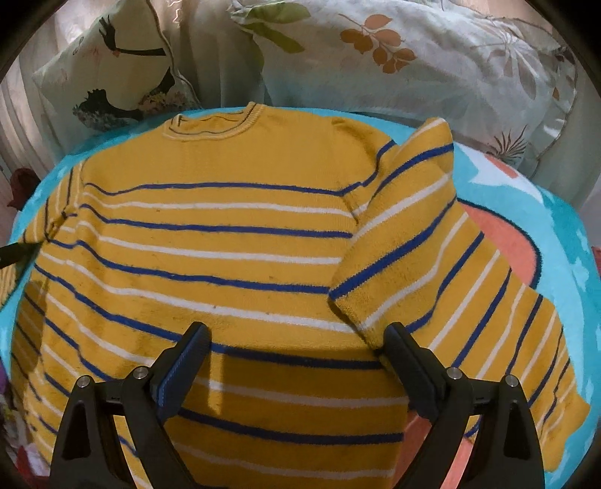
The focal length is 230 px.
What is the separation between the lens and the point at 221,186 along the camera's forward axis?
0.575ft

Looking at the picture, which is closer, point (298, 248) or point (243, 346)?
point (243, 346)

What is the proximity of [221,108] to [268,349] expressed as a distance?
34.1cm

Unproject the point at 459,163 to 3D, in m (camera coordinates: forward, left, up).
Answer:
(0.203, -0.188, 0.109)

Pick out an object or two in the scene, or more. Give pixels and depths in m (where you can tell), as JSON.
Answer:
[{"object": "turquoise blanket", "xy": [526, 196]}, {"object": "bird-print pillow", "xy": [113, 75]}, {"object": "yellow sweater", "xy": [233, 241], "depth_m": 0.147}]

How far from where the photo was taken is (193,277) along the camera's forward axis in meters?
0.13

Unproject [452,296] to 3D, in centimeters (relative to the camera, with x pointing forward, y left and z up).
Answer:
(11.8, -9.6, -2.4)

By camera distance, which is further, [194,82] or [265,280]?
[194,82]

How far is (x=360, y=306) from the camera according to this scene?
0.11 m

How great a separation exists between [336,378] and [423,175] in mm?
123

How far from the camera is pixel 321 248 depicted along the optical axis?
141 millimetres

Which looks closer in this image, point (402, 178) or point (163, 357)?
point (163, 357)

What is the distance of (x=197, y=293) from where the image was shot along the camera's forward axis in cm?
12.6

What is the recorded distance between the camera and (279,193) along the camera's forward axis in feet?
0.55

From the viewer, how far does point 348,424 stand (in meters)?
0.09

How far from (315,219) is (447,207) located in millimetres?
97

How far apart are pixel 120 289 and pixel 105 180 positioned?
7.23 inches

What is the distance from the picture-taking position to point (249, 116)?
0.754 ft
